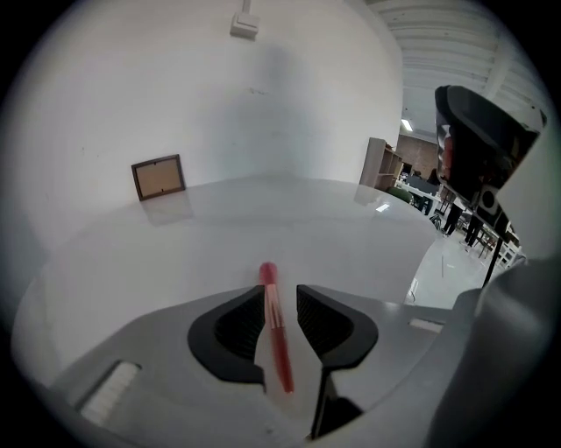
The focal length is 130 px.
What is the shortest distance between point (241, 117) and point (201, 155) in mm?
193

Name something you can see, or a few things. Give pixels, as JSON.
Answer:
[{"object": "pink makeup stick", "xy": [275, 337]}]

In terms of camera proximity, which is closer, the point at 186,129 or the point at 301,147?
the point at 186,129

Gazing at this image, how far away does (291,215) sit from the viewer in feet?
0.91

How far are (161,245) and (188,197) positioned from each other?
0.21 m

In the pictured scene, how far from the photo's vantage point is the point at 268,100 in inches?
15.49

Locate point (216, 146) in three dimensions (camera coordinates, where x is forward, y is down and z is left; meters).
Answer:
(0.392, -0.260, 0.217)

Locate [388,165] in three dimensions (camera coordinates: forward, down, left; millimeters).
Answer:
(991, -537, -1033)

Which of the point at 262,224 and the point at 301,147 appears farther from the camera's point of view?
the point at 301,147

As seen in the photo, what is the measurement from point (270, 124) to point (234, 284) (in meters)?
0.55

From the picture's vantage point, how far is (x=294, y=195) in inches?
14.97

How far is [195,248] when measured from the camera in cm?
17.9

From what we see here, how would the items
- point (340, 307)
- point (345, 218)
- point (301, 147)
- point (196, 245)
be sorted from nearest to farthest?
point (340, 307) → point (196, 245) → point (345, 218) → point (301, 147)

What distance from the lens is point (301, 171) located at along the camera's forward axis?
25.18 inches

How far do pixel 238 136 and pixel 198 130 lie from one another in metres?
0.14

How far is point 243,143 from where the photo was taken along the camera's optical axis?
434 millimetres

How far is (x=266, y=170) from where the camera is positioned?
0.53 metres

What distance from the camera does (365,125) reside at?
74.0cm
